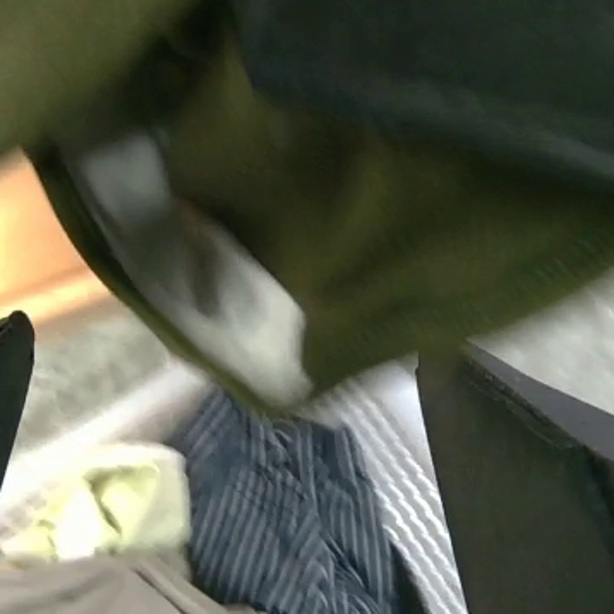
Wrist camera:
- hand lateral shift for the striped cloth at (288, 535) (mm; use signs: + is left): -27
- forward gap from fingertips along the approach axis to the striped cloth (mm): 35
